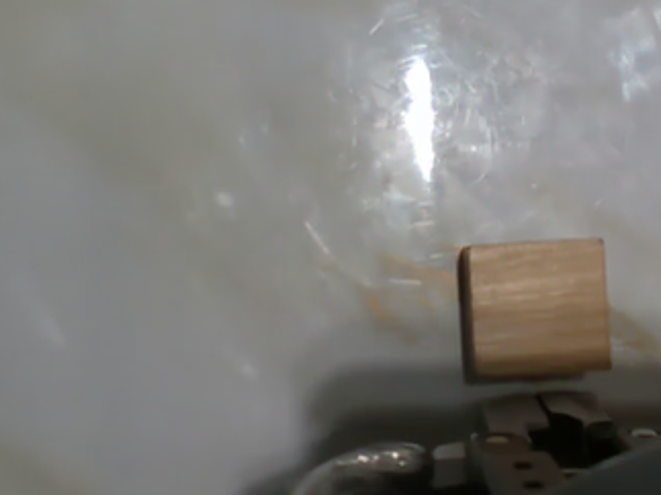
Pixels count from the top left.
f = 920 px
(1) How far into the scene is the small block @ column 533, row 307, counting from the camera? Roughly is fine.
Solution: 20 cm.
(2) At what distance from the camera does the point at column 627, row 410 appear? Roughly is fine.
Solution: 23 cm.
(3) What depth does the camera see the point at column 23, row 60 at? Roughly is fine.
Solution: 24 cm.
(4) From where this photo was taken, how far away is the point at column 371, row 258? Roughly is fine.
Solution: 24 cm.
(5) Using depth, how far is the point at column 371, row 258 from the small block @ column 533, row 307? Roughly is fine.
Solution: 5 cm.
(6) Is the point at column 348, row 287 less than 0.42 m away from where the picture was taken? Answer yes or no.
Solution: Yes.
